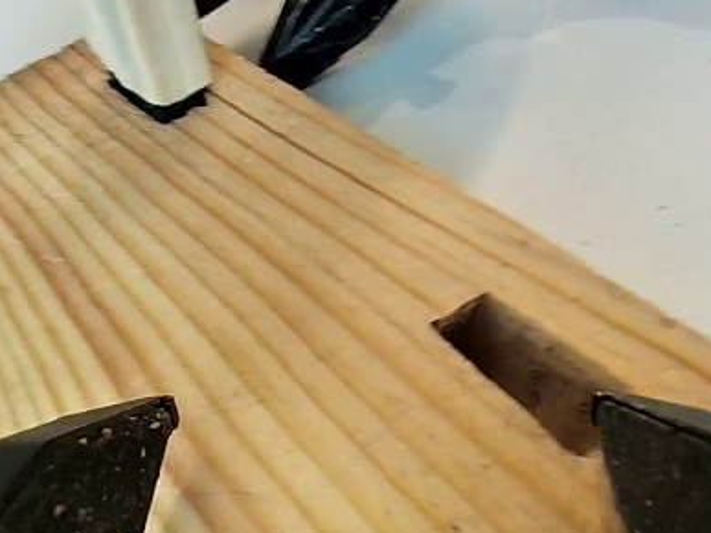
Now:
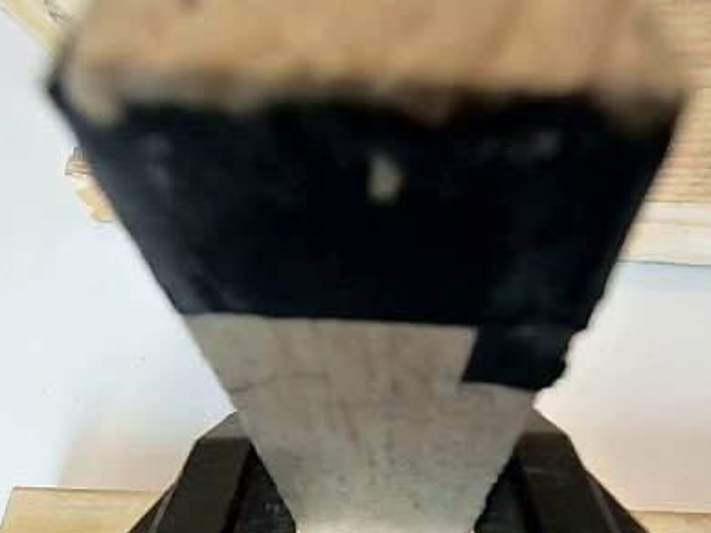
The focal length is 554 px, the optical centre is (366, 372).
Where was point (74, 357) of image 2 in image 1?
out of view
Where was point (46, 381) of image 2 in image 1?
out of view
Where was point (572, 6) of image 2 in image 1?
moved
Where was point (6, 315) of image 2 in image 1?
out of view
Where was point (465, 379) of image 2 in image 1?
moved
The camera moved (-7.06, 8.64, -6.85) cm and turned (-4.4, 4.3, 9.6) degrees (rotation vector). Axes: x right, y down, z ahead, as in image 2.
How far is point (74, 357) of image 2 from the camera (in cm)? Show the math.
Match in image 1: out of view, so can't triangulate
Depth by eye ≈ 19.6 cm
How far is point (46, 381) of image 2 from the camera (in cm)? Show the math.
Match in image 1: out of view, so can't triangulate
Depth by eye ≈ 19.3 cm
